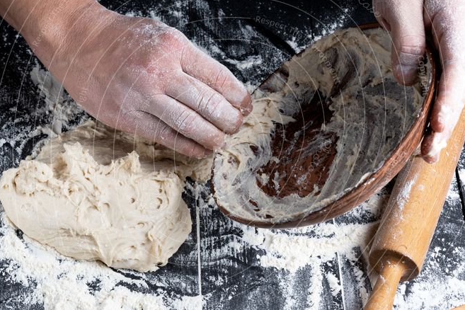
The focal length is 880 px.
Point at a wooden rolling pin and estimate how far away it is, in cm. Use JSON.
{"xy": [408, 232], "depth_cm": 79.9}
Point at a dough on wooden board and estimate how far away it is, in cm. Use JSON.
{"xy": [103, 198], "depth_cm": 80.2}
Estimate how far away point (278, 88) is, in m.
0.828
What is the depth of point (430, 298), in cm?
82.4
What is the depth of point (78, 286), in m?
0.815
